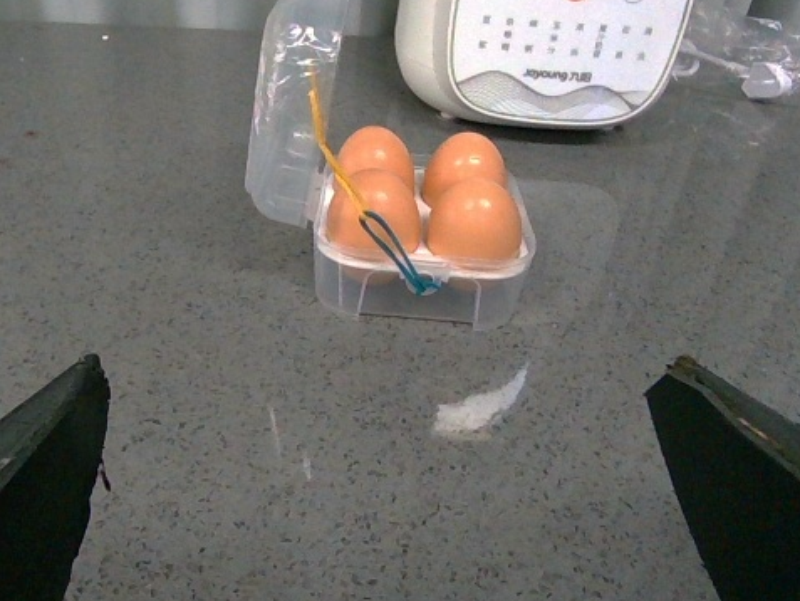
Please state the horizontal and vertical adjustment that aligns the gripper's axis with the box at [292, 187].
left 2.0 cm, then down 5.7 cm

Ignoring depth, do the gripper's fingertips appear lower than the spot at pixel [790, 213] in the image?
yes

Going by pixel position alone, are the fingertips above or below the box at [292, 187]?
below

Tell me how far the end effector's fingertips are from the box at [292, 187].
19.6 cm

